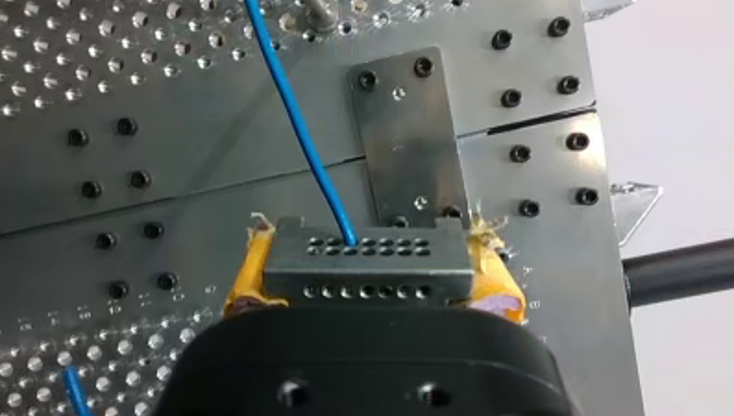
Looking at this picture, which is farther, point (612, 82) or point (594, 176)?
point (612, 82)

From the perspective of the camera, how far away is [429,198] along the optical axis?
1.003 feet

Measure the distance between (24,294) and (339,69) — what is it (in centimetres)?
23.4

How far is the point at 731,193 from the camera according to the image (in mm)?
329

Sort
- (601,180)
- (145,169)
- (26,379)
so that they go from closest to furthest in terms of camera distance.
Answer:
1. (601,180)
2. (145,169)
3. (26,379)

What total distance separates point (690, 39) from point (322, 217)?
0.231 meters

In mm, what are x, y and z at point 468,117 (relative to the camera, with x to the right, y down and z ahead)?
(56, -49, 303)

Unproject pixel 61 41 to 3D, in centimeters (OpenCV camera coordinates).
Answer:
(-17.3, -9.4, 31.6)

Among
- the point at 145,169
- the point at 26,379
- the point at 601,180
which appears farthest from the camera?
the point at 26,379

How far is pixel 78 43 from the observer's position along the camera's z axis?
316mm

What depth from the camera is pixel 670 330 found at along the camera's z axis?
13.41 inches

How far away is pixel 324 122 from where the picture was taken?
1.017ft

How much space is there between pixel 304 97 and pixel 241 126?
40 mm

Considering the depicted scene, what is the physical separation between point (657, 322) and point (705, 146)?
0.109 metres

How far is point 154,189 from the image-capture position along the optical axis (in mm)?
322

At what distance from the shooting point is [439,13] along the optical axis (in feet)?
0.978

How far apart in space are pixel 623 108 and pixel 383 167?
5.82 inches

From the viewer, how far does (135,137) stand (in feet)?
1.048

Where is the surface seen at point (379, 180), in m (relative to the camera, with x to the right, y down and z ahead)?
(0.007, -0.015, 0.308)

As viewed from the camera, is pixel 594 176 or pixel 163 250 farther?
pixel 163 250

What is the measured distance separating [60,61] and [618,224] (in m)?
0.332

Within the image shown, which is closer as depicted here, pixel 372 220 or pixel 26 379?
pixel 372 220

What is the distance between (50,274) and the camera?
0.334m
